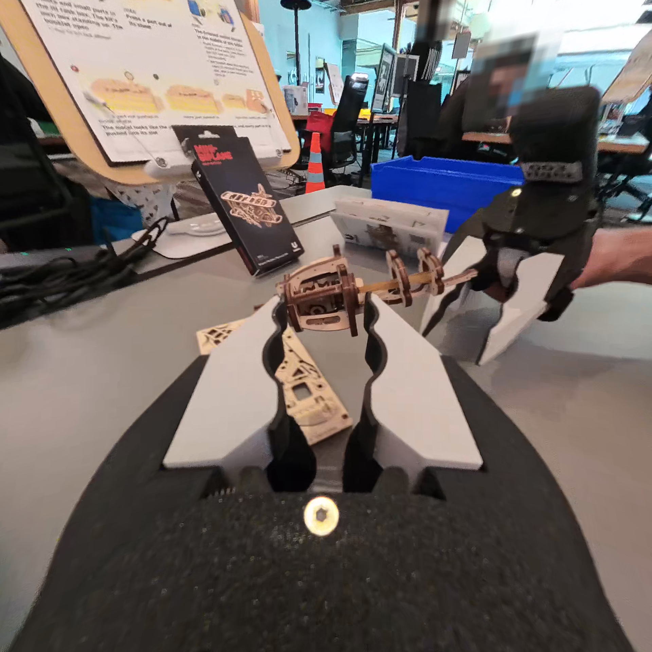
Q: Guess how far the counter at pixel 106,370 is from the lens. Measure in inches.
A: 9.7 inches
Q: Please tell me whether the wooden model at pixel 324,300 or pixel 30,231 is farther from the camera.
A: Pixel 30,231
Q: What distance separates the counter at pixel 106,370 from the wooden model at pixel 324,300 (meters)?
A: 0.228 meters
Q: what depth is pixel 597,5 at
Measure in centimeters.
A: 372.6 centimeters
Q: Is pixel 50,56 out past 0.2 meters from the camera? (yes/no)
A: Yes
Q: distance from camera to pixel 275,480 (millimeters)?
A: 175 millimeters
